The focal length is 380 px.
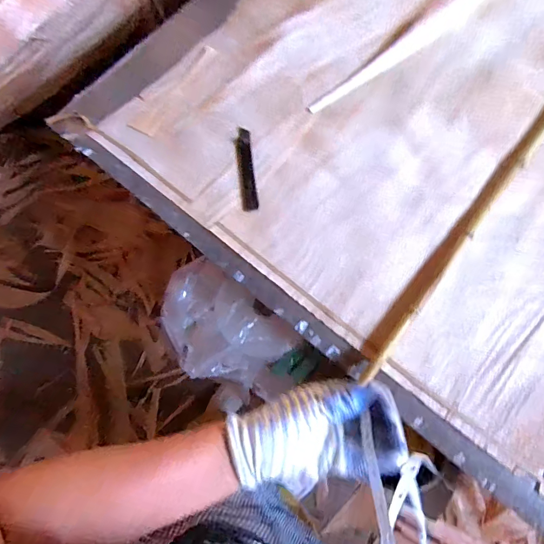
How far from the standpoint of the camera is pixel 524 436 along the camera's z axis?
0.470 metres

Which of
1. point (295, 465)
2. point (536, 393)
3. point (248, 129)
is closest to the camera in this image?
point (295, 465)

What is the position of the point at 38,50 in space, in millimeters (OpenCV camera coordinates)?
(-754, -721, 1307)

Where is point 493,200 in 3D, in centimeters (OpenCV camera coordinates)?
(34.9, -11.2, 57.3)

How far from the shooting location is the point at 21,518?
288 mm

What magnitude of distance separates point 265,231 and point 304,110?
236 mm

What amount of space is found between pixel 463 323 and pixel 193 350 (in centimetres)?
45.8

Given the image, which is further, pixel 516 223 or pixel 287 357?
pixel 287 357

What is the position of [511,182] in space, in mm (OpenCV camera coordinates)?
(383, -143, 580)

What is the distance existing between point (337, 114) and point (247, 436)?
54.5 centimetres

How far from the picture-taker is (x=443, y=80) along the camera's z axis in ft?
2.148

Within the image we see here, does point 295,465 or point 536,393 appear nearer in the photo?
point 295,465

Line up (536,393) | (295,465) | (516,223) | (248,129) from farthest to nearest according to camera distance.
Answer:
(248,129)
(516,223)
(536,393)
(295,465)

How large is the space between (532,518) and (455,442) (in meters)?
0.121

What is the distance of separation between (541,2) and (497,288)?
0.596m

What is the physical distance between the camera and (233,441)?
0.335 meters

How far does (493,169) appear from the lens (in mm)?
595

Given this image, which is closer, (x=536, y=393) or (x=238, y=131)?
(x=536, y=393)

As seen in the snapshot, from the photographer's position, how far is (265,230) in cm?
60.8

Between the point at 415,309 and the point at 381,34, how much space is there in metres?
0.539

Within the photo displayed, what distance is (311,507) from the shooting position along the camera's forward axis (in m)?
1.146

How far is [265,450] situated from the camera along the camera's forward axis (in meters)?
0.335

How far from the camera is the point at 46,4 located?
123.3cm
